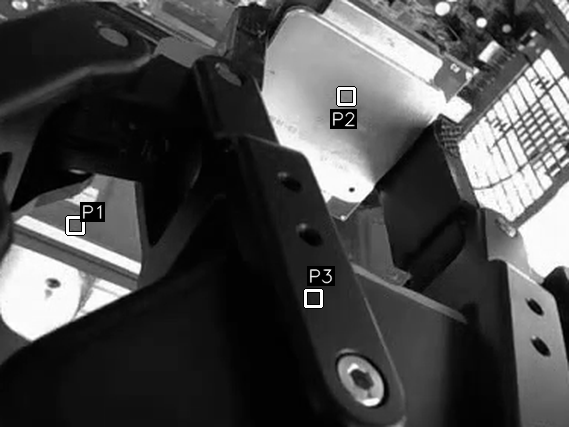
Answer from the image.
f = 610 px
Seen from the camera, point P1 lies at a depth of 11 inches.
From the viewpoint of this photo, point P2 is 6 inches away.
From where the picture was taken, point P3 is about 3 inches away.
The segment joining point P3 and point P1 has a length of 9 inches.
